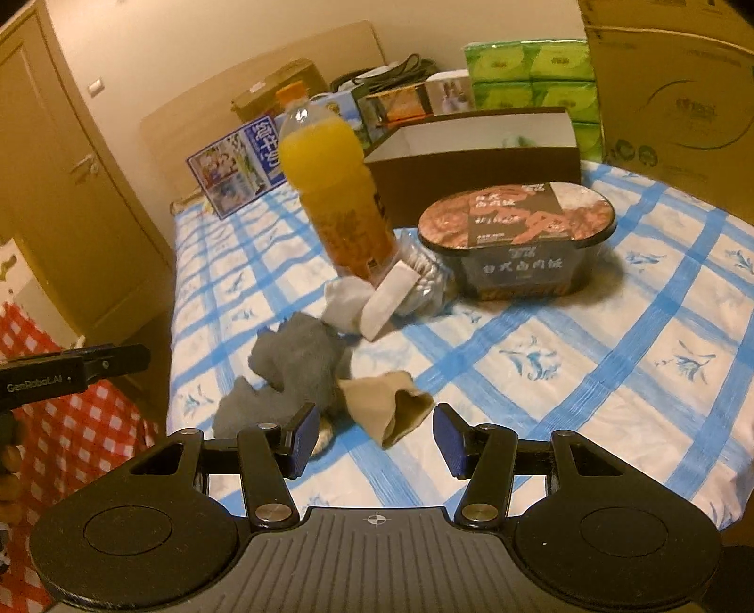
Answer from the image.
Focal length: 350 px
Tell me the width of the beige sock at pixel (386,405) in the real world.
6.3 centimeters.

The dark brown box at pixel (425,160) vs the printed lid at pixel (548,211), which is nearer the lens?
The printed lid.

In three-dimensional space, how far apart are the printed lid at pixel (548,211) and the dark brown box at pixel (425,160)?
19.5 centimeters.

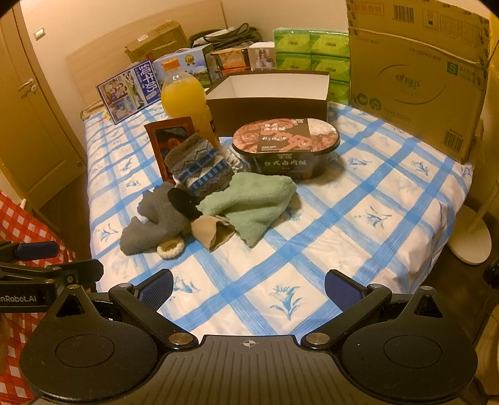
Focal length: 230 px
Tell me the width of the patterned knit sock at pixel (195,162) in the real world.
11.4 centimeters.

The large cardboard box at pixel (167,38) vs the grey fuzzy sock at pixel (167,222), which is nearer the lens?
The grey fuzzy sock.

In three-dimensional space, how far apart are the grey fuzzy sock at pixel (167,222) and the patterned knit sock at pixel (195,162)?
12.2 centimeters.

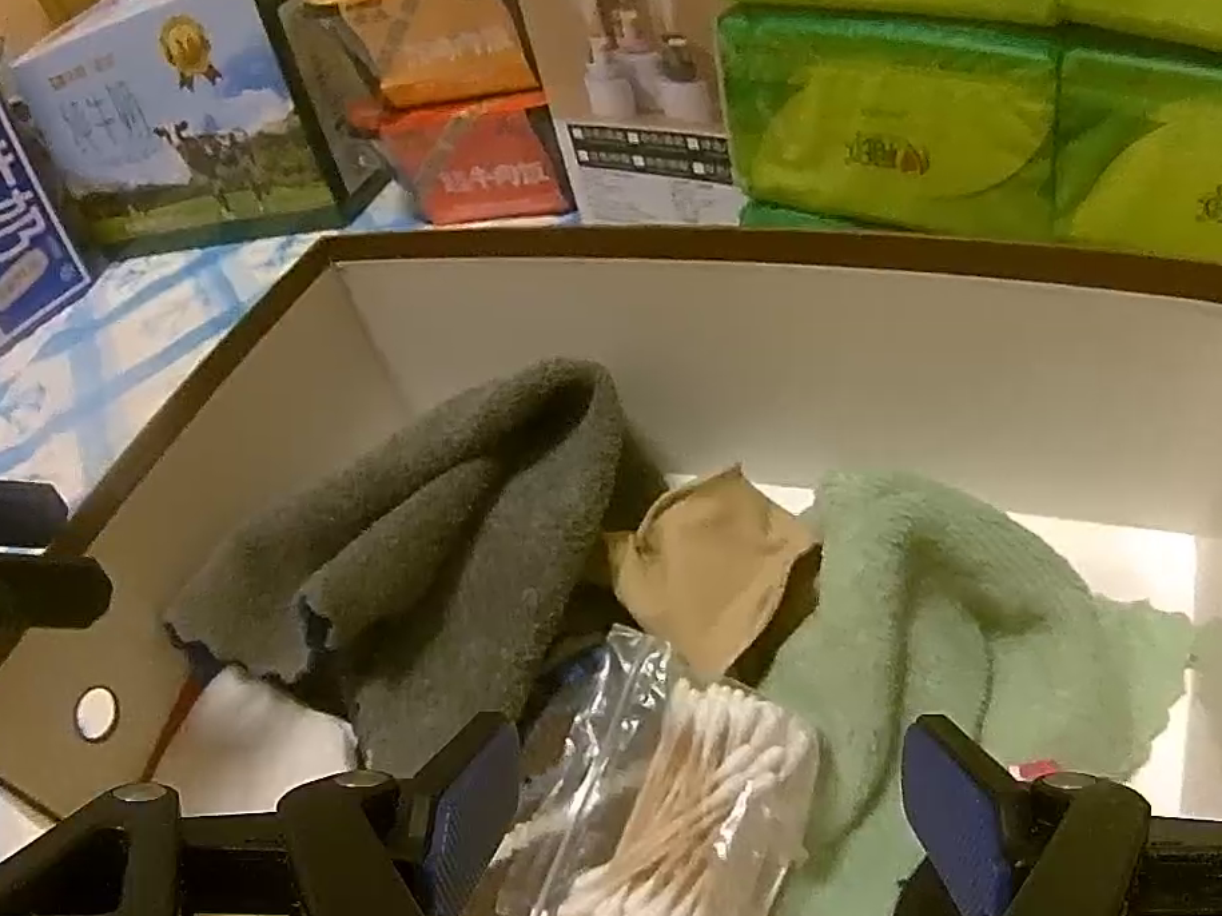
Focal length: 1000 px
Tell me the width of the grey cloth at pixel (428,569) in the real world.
14.4 centimeters.

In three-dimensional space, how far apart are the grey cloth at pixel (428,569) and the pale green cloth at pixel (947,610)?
15.7 centimeters.

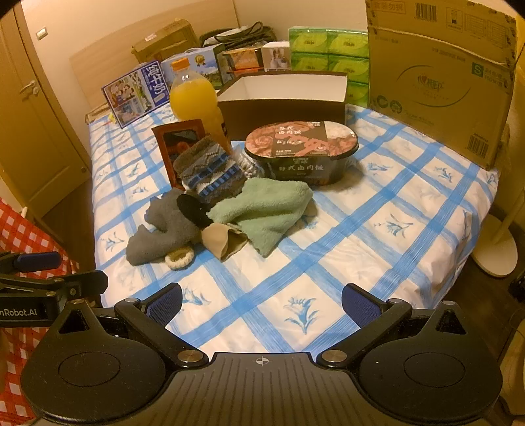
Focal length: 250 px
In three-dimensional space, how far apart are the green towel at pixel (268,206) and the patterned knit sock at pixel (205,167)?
13.6 centimeters.

